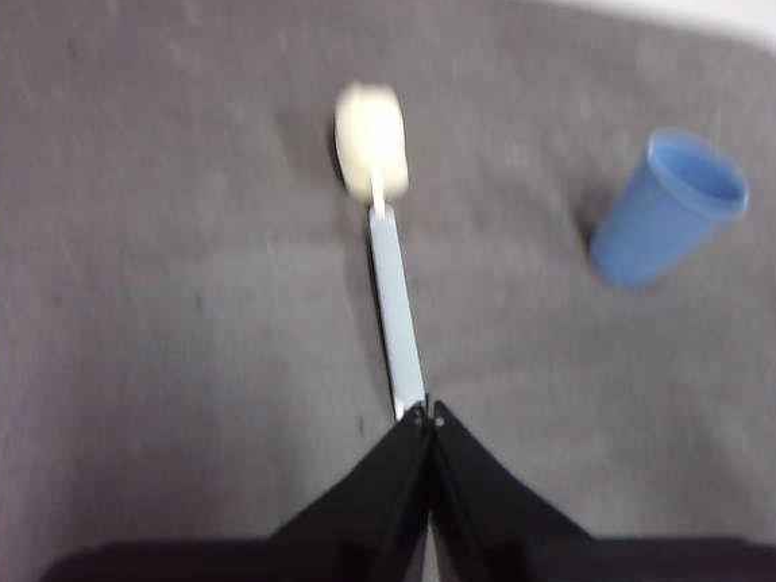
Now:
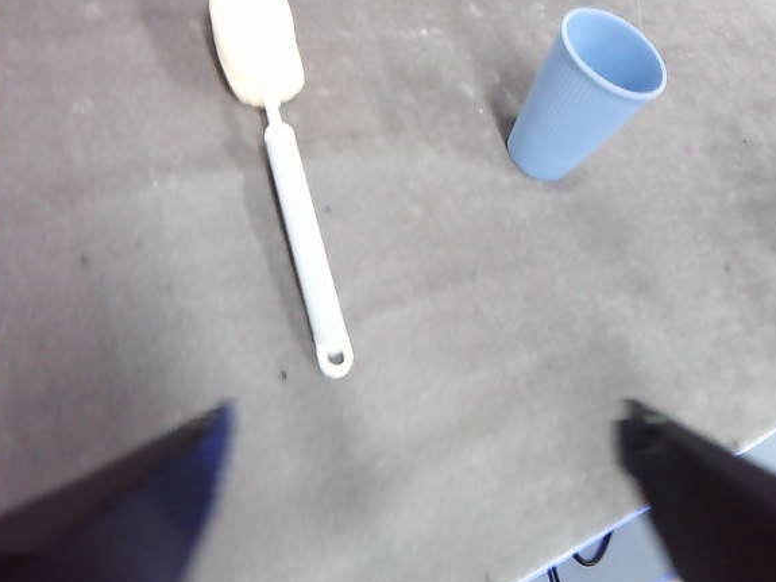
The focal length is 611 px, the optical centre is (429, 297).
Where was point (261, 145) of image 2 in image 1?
[362, 227]
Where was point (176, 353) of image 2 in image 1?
[266, 392]
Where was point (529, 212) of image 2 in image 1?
[608, 310]
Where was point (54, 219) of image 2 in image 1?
[181, 267]
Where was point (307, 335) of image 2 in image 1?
[386, 391]
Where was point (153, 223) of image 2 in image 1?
[262, 280]
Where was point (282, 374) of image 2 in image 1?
[360, 422]
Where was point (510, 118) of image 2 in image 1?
[592, 226]
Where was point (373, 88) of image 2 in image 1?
[465, 191]
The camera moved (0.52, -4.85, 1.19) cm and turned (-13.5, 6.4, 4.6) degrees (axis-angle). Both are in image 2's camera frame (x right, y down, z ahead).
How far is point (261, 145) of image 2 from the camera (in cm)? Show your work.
Same point in image 1: (362, 227)
Lens distortion: small
Corrected for the turn = (362, 227) rotated by (13.5, -6.4, -4.6) degrees = (274, 80)
Shift in y = 80 - 145 = -65 px
Pixels from centre = 80 - 297 = -217 px
Depth = (focal length * move down - pixels from centre * move ahead) / shift = (611 * (-4.85) - (-217) * 1.19) / (-65) = (-2963.35 - (-258.23)) / (-65) = -2705.12 / (-65) = 41.6 cm
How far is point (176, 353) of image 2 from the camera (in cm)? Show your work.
Same point in image 1: (266, 392)
Lens distortion: small
Corrected for the turn = (266, 392) rotated by (13.5, -6.4, -4.6) degrees = (195, 264)
Shift in y = 264 - 353 = -89 px
Pixels from centre = 264 - 297 = -33 px
Depth = (focal length * move down - pixels from centre * move ahead) / shift = (611 * (-4.85) - (-33) * 1.19) / (-89) = (-2963.35 - (-39.27)) / (-89) = -2924.08 / (-89) = 32.9 cm
